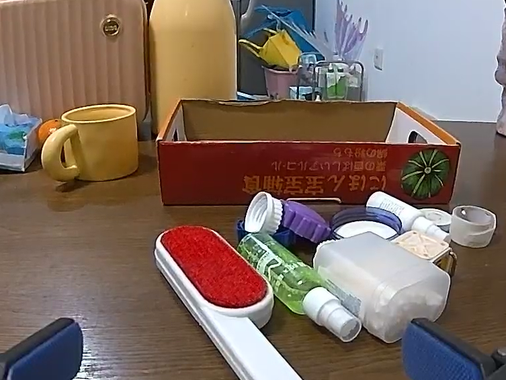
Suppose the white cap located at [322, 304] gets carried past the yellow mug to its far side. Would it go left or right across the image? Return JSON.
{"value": "left"}

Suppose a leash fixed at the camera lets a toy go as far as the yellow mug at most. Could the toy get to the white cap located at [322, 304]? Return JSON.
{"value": "yes"}

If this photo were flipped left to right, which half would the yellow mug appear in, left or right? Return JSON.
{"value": "right"}

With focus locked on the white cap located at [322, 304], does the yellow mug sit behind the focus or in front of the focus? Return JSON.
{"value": "behind the focus"}

